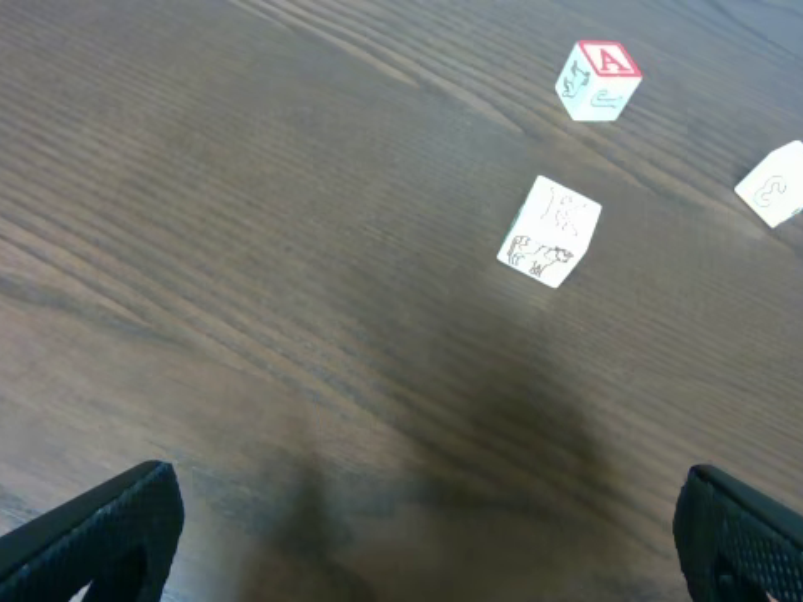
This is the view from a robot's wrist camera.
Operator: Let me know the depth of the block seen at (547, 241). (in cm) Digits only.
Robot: 21.9
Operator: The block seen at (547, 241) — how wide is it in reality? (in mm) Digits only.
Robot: 30
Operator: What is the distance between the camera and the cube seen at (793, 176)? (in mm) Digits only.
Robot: 279
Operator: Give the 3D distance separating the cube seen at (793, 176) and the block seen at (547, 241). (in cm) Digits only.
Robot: 15.9
